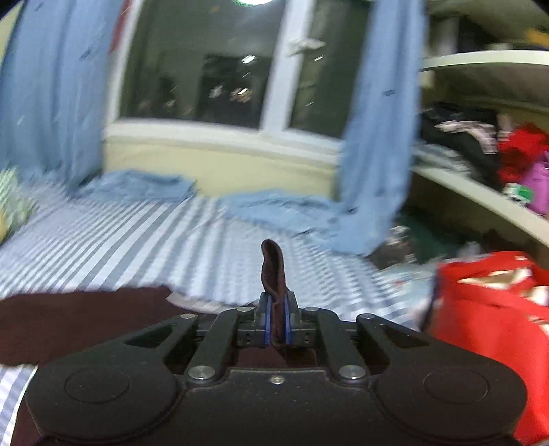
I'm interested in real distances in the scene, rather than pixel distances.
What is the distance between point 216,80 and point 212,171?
471mm

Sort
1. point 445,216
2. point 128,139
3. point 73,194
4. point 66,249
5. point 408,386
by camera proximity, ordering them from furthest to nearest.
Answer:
point 445,216, point 128,139, point 73,194, point 66,249, point 408,386

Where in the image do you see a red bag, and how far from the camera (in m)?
(487, 329), 0.293 m

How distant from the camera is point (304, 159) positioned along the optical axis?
1144 millimetres

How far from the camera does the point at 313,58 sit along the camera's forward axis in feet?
3.332

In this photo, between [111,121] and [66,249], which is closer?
[66,249]

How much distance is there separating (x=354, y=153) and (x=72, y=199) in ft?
3.987

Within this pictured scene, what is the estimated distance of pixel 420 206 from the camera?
120.1 centimetres

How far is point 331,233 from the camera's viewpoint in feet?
3.151

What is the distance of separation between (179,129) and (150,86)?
0.336 metres

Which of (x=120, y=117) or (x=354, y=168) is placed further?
(x=120, y=117)

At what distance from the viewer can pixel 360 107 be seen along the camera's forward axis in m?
0.885

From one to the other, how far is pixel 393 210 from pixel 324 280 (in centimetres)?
40.1

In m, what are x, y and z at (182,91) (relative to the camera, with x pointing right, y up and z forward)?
(-0.476, 0.722, 1.075)

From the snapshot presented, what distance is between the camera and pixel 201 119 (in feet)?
3.750

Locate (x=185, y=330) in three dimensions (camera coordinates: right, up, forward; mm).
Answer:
(-31, -31, 78)

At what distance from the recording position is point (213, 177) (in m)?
1.142

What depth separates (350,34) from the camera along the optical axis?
3.117 ft
